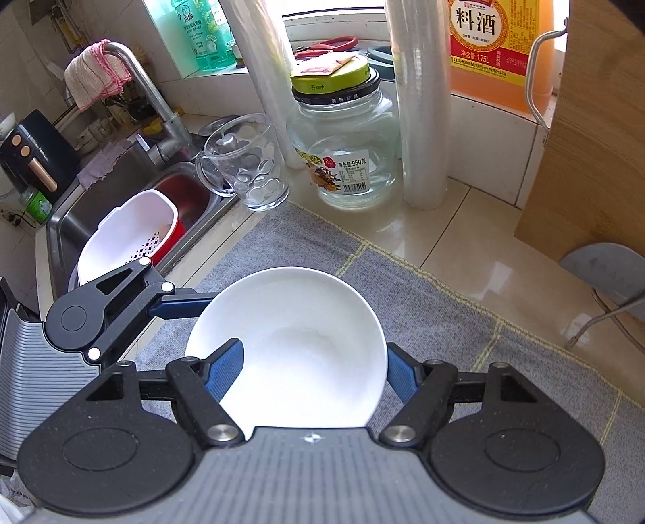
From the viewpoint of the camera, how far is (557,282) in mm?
212

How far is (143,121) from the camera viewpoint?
25.65 inches

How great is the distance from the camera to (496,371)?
7.8 cm

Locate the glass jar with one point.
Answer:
(343, 161)

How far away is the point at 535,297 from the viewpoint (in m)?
0.213

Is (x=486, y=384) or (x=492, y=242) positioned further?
(x=492, y=242)

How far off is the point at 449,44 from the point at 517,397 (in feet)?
0.745

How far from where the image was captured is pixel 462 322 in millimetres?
217

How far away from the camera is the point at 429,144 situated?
23.1cm

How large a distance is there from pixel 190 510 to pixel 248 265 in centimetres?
27.8

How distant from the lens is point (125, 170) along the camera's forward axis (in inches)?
27.80

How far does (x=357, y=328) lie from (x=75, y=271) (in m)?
0.541

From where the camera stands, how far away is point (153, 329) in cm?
29.7

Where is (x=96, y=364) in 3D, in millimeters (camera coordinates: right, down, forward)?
(-112, 46, 122)

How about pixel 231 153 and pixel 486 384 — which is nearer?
pixel 486 384

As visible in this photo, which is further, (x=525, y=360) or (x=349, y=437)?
(x=525, y=360)

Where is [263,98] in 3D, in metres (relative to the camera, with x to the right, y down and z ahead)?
(-0.055, -0.202, 0.297)

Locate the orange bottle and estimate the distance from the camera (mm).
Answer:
(490, 48), 162 mm

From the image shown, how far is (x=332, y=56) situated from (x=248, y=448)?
0.951ft
